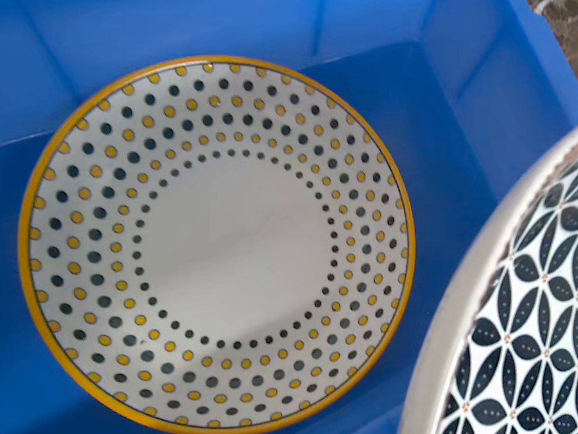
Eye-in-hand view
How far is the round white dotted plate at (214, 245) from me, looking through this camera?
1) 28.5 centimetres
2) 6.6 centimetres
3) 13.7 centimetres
1
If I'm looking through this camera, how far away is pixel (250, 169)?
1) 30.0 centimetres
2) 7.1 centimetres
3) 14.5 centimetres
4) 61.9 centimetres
1
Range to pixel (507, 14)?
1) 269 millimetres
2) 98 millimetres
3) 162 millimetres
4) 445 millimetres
1
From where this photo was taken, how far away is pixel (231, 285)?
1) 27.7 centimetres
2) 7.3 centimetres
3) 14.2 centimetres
1
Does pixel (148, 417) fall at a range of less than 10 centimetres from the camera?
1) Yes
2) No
2
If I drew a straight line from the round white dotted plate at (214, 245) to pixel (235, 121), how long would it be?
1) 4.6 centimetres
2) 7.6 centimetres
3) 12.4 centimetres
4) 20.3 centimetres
2
